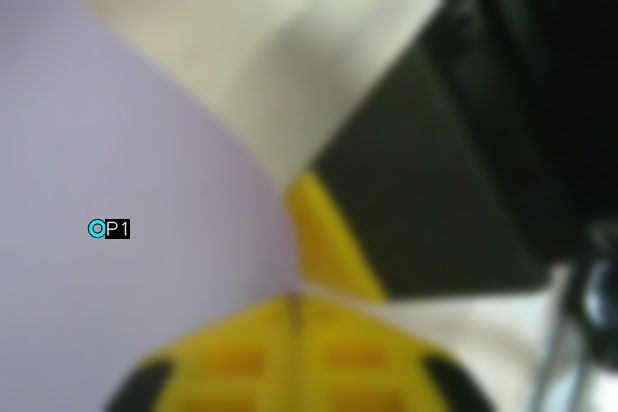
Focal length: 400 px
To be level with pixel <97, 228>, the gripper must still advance 3.0cm.
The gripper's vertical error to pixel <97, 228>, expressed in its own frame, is 0.3cm up.
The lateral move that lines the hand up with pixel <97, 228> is 6.0cm to the left.
